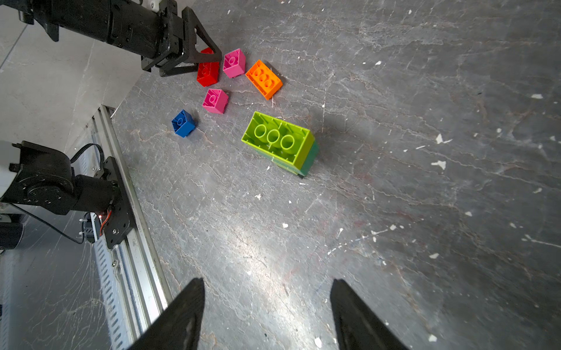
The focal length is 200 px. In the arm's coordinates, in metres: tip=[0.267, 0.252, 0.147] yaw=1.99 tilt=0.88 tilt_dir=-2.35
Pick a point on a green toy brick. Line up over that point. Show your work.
Green toy brick: pixel (278, 145)
Spot straight below the gripper: (323, 266)
Error right in the image ≈ -0.018 m
Error up in the image ≈ 0.103 m
Image right, in the arm's axes = (cos(yaw), sin(yaw)) = (cos(1.99), sin(1.99)) = (-0.407, 0.913)
Image up, in the arm's axes = (-sin(yaw), cos(yaw)) = (-0.913, -0.407)
Move = error right · image right + error up · image up = -0.018 · (-0.407, 0.913) + 0.103 · (-0.913, -0.407) = (-0.087, -0.058) m
New position = tip + move = (0.267, 0.252) + (-0.087, -0.058) = (0.180, 0.194) m
Length of the move = √((-0.087)² + (-0.058)²) = 0.105 m
Lined up before moving (within 0.02 m)? 0.105 ≥ 0.02, so no
